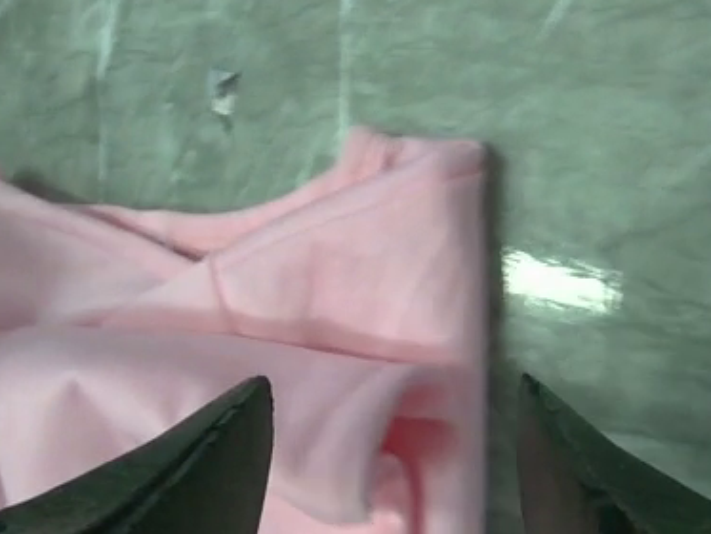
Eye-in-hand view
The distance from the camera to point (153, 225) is 26 cm.
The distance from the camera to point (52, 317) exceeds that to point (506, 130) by 7 cm.
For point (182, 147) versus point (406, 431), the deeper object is point (182, 147).
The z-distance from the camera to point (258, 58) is 25 cm.
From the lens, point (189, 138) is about 26 cm away.
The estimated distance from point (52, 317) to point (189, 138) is 8 cm.
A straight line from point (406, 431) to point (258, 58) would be 13 cm long.
